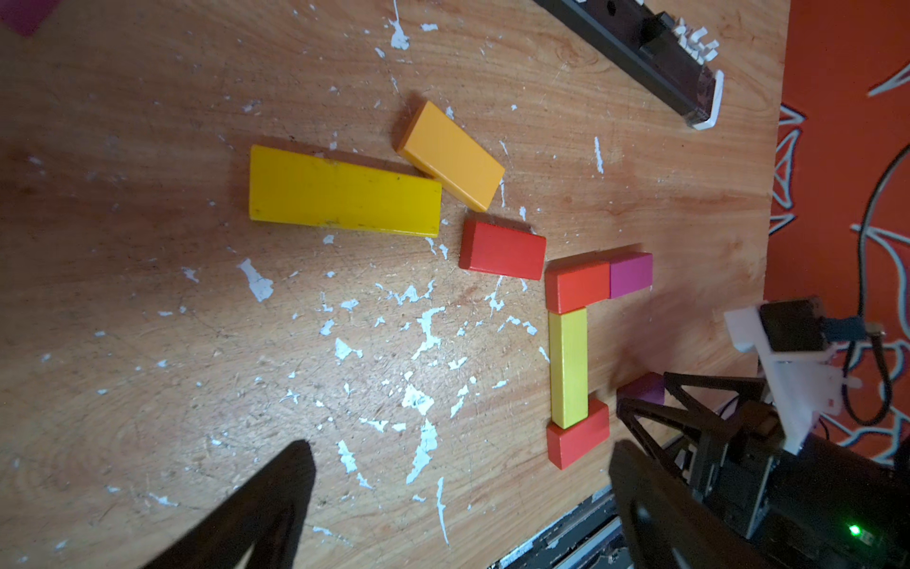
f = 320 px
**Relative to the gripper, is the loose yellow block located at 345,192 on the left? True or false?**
True.

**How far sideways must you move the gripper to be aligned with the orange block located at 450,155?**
Left 0.5 cm.

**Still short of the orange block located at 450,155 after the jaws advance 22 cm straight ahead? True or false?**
False.

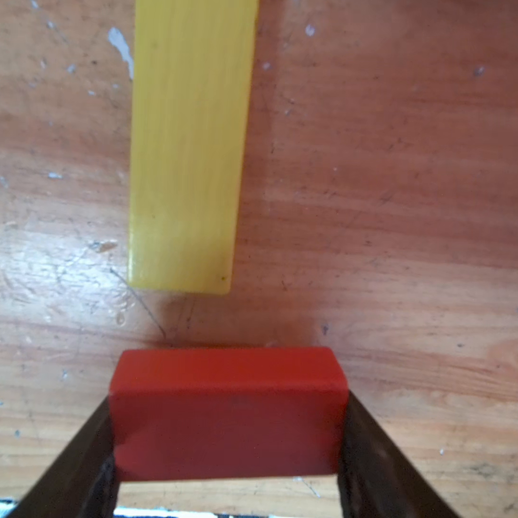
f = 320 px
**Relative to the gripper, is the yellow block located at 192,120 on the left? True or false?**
True.

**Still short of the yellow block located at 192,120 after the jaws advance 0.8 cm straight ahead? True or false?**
True.

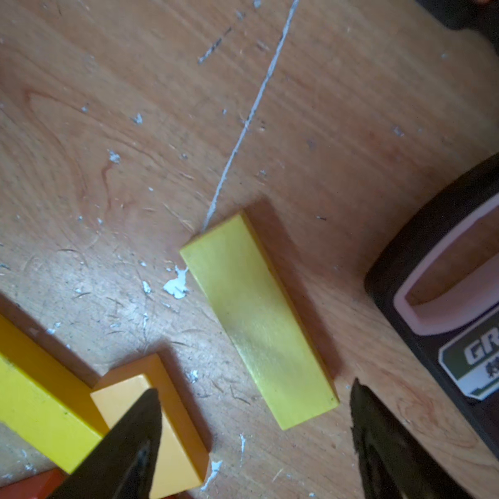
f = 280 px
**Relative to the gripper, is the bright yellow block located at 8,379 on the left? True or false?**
True.

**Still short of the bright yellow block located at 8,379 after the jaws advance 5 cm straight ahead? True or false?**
False.

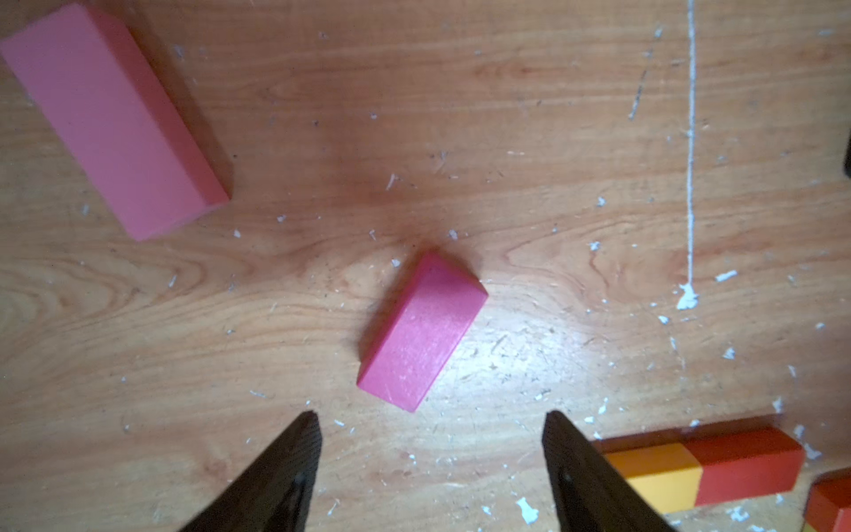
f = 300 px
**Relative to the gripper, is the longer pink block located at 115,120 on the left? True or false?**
True.

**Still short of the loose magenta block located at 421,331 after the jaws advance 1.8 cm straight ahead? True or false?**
True.

